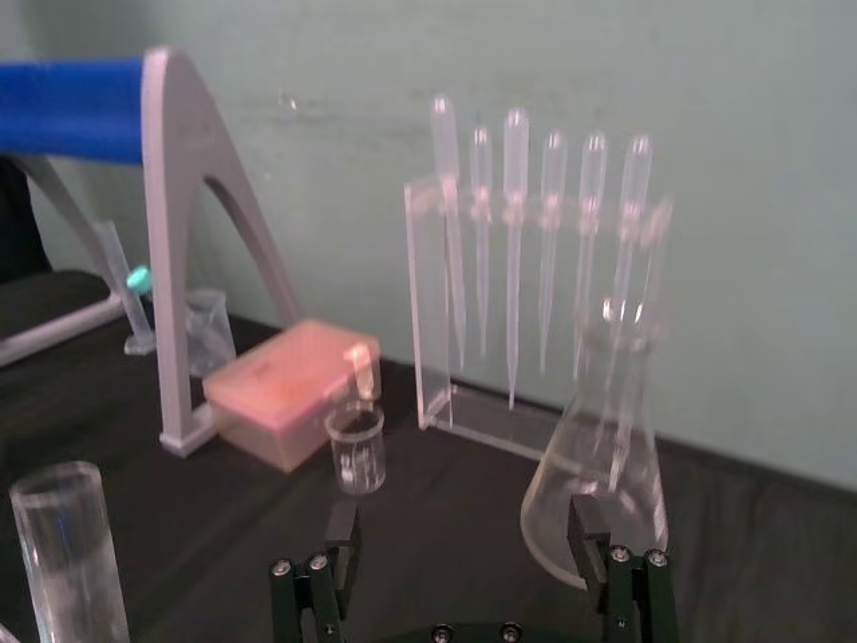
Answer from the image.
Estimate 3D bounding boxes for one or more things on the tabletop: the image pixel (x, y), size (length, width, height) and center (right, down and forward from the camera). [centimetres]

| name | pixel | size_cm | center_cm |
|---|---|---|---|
| clear plastic beaker | [354, 429] | [3.9, 3.9, 4.7] | [-5.0, 8.9, 36.6] |

